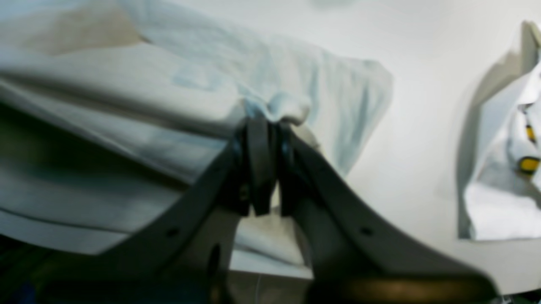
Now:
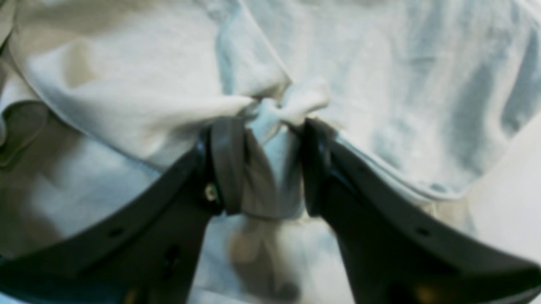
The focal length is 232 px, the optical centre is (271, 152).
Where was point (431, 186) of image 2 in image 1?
hidden
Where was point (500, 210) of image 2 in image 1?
[357, 184]
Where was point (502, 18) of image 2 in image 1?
[350, 78]
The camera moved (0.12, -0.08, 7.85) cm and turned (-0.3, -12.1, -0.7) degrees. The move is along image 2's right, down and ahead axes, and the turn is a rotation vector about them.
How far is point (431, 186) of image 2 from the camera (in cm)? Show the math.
In image 1: hidden, so can't triangulate
Depth ≈ 11.6 cm
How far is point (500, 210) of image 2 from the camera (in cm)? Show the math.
In image 1: (357, 184)
Lens distortion: small
Corrected for the turn = (357, 184) rotated by (0.3, 12.1, 0.7) degrees = (418, 188)
Shift in x = 418 - 500 = -82 px
Pixels from centre = 418 - 271 = 147 px
Depth = (focal length * move right - pixels from centre * move ahead) / shift = (232 * 0.12 - 147 * 7.85) / (-82) = (27.84 - 1153.95) / (-82) = -1126.11 / (-82) = 13.7 cm
